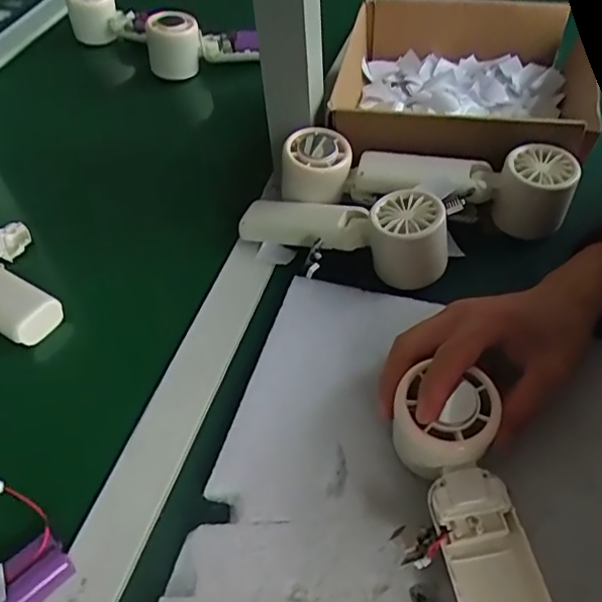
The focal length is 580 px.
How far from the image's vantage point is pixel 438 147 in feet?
1.542

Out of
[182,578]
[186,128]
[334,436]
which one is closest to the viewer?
[182,578]

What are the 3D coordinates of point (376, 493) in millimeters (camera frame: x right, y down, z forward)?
(44, 112, 338)

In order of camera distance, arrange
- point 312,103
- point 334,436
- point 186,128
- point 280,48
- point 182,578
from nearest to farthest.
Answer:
point 182,578
point 334,436
point 280,48
point 312,103
point 186,128

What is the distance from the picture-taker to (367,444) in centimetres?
35.8

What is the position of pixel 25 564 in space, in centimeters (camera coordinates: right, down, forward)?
(-15.2, 14.6, 32.0)

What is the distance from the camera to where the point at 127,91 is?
2.577 ft

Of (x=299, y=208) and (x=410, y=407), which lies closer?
(x=410, y=407)

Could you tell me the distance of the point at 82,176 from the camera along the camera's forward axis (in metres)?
0.743

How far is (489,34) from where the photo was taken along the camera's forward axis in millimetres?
600

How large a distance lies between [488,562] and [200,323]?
24.9cm

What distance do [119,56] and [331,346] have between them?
0.561m

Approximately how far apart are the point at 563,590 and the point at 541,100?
1.429ft

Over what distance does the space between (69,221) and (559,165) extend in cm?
64.9

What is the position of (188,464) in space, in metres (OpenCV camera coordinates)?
(-0.070, 0.101, 0.360)

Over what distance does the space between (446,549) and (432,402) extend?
76 millimetres

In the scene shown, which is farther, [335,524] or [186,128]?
[186,128]

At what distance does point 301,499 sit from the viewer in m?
0.338

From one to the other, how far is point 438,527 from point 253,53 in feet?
1.832

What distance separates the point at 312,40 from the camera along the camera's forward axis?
0.448m

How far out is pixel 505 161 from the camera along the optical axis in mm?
446

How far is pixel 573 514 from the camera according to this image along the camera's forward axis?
32.4 cm

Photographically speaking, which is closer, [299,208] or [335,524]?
[335,524]
